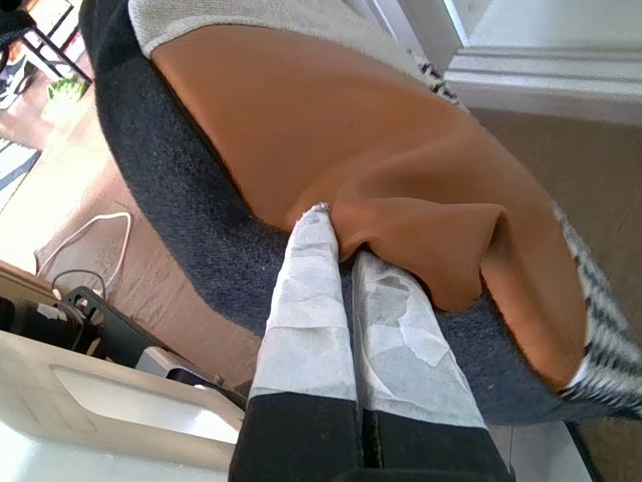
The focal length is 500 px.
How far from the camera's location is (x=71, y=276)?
5.156 ft

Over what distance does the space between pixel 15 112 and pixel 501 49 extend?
106.70 inches

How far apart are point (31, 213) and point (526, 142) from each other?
187.3 cm

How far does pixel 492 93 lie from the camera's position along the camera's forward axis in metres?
0.95

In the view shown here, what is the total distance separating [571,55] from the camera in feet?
2.94

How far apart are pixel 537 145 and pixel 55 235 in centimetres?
160.9

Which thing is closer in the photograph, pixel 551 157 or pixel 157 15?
pixel 157 15

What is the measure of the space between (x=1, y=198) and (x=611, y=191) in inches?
93.80

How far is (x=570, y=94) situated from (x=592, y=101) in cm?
4.1

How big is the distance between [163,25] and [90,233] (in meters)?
1.57

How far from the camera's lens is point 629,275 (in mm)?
746

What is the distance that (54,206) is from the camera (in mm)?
1893

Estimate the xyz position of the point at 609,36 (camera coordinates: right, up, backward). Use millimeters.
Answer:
(484, 345, -870)

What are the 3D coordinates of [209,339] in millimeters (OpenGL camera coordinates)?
(-254, -223, -1120)

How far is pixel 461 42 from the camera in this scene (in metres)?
1.02

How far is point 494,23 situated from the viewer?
102.7cm

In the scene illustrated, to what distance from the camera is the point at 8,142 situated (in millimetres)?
2522

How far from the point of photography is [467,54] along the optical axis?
40.40 inches

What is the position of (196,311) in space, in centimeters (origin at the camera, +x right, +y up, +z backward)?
(-29.9, -17.0, -118.2)
